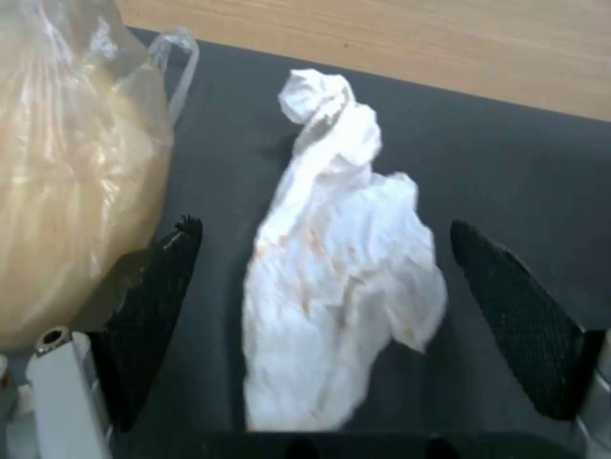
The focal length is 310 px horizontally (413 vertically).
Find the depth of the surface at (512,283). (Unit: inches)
3.6 in
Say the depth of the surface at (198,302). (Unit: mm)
113 mm
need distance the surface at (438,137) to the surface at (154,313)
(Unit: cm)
16.8 cm
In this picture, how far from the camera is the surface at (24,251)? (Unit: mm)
73 mm
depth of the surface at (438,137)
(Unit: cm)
18.5 cm
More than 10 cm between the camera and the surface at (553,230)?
Yes
